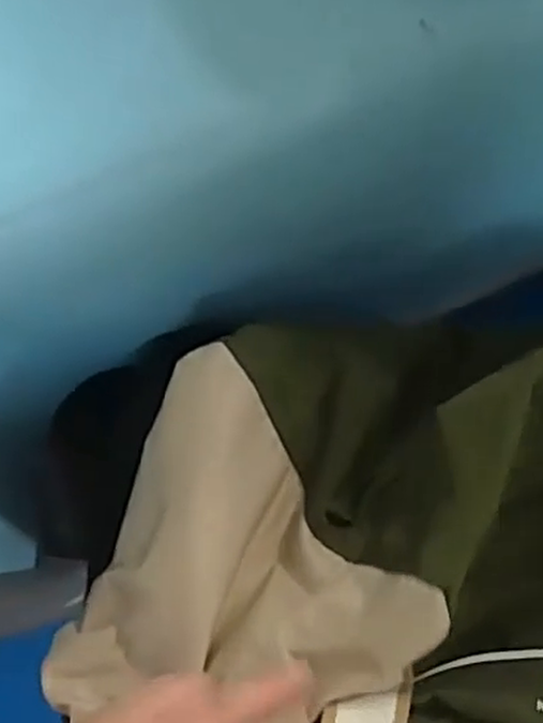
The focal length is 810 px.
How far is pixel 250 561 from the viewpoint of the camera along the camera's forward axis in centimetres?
40.8

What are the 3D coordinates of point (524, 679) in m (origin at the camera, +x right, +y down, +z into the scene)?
(0.127, 0.160, 0.376)

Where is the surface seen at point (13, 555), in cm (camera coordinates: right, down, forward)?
(-17.6, 13.6, 55.9)

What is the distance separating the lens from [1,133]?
0.386 m

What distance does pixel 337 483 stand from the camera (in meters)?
0.415

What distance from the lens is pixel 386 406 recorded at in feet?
1.504

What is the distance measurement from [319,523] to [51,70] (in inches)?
9.32

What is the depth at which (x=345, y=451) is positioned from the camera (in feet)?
1.397

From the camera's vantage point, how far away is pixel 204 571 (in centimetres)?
39.0

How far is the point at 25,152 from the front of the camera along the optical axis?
38.5 cm

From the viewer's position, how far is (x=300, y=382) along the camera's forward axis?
0.445 m

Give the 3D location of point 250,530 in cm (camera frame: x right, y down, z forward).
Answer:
(-1.1, 8.8, 41.1)

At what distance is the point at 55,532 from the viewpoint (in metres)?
0.660
